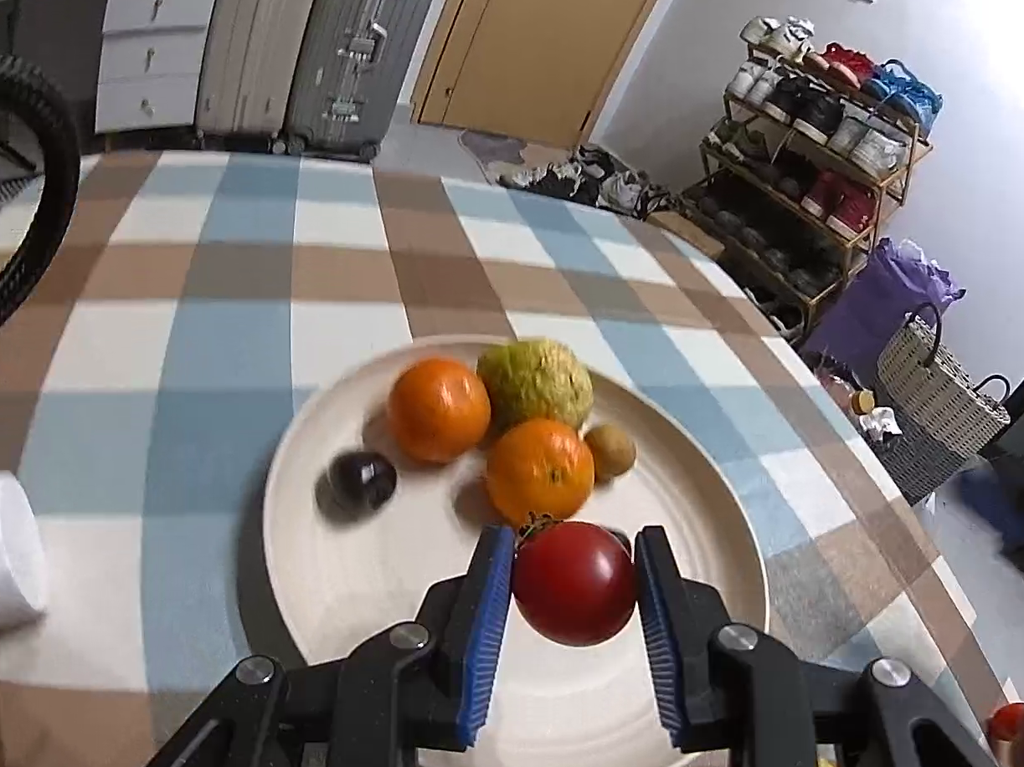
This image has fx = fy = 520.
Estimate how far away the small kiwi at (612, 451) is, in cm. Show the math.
Real size ≈ 2.7 cm
Endpoints: (604, 424), (620, 475)
Size in the image = √((620 − 604)² + (475 − 424)²) = 53 px
Distance = focal length × real size ÷ size in the image = 520 × 2.7 ÷ 53 = 26.5 cm
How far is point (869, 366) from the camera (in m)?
1.298
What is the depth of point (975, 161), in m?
1.199
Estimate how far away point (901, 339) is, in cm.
106.6
